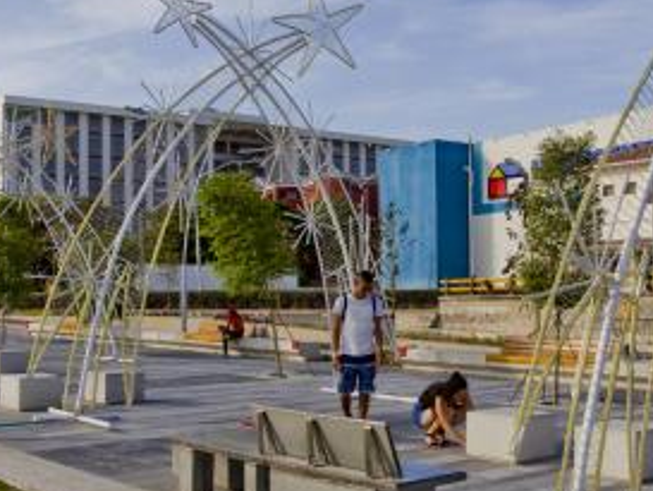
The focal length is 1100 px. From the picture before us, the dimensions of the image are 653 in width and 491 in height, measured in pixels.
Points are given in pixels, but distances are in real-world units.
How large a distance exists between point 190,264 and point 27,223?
1861 cm

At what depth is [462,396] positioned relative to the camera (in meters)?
11.7

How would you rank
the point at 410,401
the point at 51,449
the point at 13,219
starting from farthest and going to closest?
the point at 13,219
the point at 410,401
the point at 51,449

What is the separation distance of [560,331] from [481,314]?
102ft

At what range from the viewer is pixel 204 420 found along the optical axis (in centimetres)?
1361

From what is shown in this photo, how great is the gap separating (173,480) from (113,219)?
5628cm

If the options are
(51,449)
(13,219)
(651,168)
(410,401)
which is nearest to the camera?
(651,168)

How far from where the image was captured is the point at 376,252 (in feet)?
150

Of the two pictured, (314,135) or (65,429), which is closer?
(65,429)

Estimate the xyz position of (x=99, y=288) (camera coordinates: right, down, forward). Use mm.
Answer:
(-2974, 563, 14413)

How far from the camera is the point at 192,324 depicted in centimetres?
4022

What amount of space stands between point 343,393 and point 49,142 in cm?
1130

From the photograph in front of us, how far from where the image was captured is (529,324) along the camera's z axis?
3767cm

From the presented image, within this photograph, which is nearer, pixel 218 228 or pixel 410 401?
pixel 410 401

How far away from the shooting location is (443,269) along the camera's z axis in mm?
52664

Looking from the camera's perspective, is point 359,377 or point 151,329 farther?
point 151,329

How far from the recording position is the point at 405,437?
40.2ft

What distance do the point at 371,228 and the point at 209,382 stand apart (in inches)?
1194

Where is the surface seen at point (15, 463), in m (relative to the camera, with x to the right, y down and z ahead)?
(-2.89, 2.02, 10.28)

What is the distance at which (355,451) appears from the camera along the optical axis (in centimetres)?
709

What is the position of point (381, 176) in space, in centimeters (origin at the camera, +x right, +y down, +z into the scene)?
(281, -354, 5599)

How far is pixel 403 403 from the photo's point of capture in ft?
51.4

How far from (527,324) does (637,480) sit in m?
29.5
